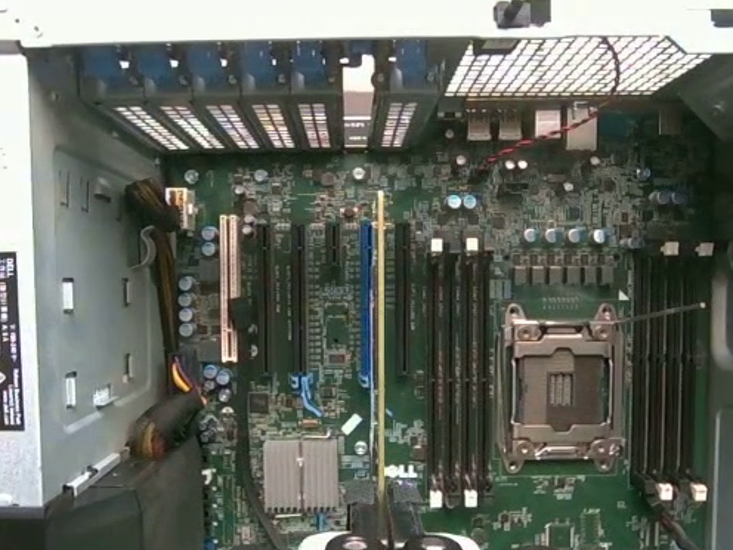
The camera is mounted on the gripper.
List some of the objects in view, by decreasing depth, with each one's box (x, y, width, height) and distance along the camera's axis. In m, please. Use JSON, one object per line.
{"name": "black memory slot", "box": [631, 257, 19, 221], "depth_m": 0.352}
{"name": "metal CPU socket", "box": [498, 305, 126, 167], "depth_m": 0.351}
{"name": "black memory slot", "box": [640, 257, 21, 219], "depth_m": 0.351}
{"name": "black memory slot", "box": [644, 259, 22, 219], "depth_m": 0.350}
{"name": "black memory slot", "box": [445, 253, 21, 244], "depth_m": 0.349}
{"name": "black memory slot", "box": [675, 257, 20, 221], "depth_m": 0.348}
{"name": "black memory slot", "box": [664, 257, 19, 221], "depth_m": 0.348}
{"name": "black memory slot", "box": [427, 253, 22, 238], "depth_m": 0.348}
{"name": "black memory slot", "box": [460, 253, 20, 236], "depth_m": 0.346}
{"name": "black memory slot", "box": [476, 251, 16, 241], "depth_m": 0.345}
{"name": "black memory slot", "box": [257, 225, 18, 149], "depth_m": 0.342}
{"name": "black memory slot", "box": [290, 225, 17, 149], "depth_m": 0.341}
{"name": "black memory slot", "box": [324, 222, 17, 59], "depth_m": 0.341}
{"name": "black memory slot", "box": [395, 222, 16, 156], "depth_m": 0.340}

